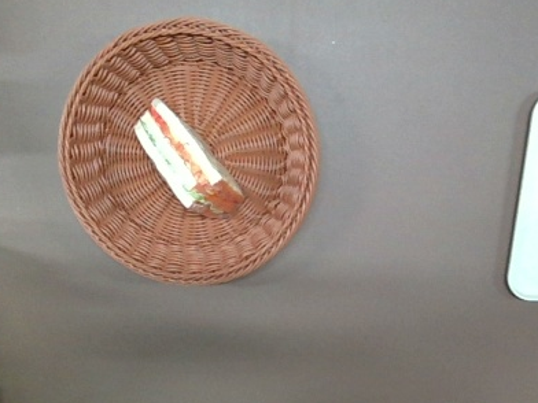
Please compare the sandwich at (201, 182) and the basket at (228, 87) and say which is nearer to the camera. The sandwich.
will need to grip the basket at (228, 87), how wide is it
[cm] Approx. 29 centimeters.
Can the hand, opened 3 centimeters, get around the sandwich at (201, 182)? No.
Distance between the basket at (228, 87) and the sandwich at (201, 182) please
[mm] Approx. 152 millimeters.
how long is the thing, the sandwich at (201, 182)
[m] Approx. 0.15 meters.
